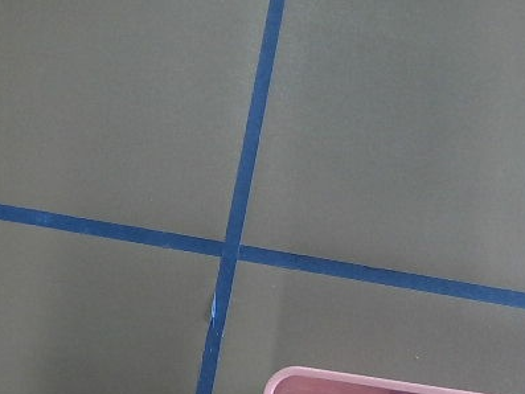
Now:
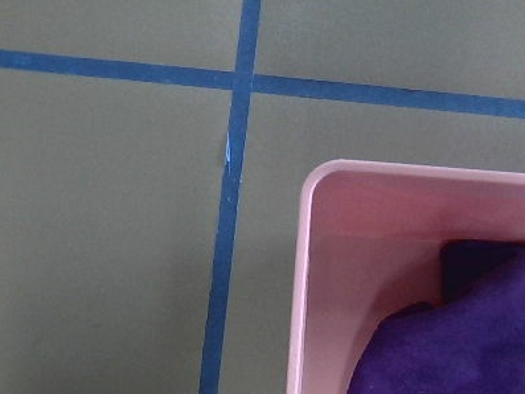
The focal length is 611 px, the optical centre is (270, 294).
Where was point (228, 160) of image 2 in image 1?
[213, 317]
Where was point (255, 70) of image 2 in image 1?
[242, 241]
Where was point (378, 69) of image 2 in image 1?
[346, 248]
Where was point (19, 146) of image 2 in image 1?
[35, 292]
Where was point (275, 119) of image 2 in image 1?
[256, 285]
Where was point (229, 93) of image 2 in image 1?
[218, 259]
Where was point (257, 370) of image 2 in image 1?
out of view
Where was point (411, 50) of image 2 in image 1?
[375, 234]
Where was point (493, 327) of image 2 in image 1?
out of view
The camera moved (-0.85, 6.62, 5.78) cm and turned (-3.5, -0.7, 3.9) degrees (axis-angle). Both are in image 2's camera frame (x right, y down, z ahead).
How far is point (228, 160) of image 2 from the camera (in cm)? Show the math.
Match in image 1: (213, 317)
Lens distortion: small
With the camera's turn undone = (213, 317) rotated by (3.5, 0.7, -3.9) degrees = (221, 283)
Disparity in y = 283 - 160 = 123 px
Pixels from centre = 283 - 294 = -11 px
Depth = (focal length * move down - pixels from centre * move ahead) / disparity = (611 * 6.62 - (-11) * 5.78) / 123 = (4044.82 - (-63.58)) / 123 = 4108.4 / 123 = 33.4 cm
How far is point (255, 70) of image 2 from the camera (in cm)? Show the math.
Match in image 1: (242, 241)
Lens distortion: small
With the camera's turn undone = (242, 241) rotated by (3.5, 0.7, -3.9) degrees = (244, 205)
Disparity in y = 205 - 70 = 135 px
Pixels from centre = 205 - 294 = -89 px
Depth = (focal length * move down - pixels from centre * move ahead) / disparity = (611 * 6.62 - (-89) * 5.78) / 135 = (4044.82 - (-514.42)) / 135 = 4559.24 / 135 = 33.8 cm
